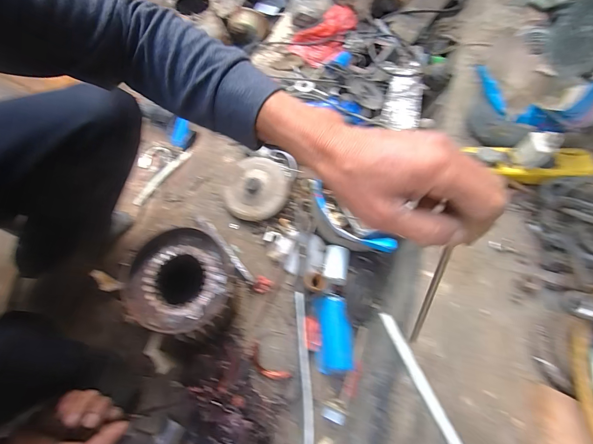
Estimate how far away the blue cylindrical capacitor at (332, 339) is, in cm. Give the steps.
Edges: (332, 294), (335, 375)
Actual size ≈ 14.0 cm
Size in the image = sqrt((335 - 332)^2 + (375 - 294)^2) = 81 px
Focal length ≈ 300 px
Depth = focal length * actual size / size in the image = 300 * 14.0 / 81 = 51.9 cm
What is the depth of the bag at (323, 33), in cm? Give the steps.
Edges: (293, 54), (353, 10)
Actual size ≈ 21.5 cm
Size in the image = sqrt((353 - 293)^2 + (54 - 10)^2) = 74 px
Depth = focal length * actual size / size in the image = 300 * 21.5 / 74 = 87.2 cm
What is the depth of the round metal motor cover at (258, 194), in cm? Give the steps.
Edges: (276, 161), (239, 220)
Actual size ≈ 15.1 cm
Size in the image = sqrt((276 - 239)^2 + (220 - 161)^2) = 70 px
Depth = focal length * actual size / size in the image = 300 * 15.1 / 70 = 64.7 cm
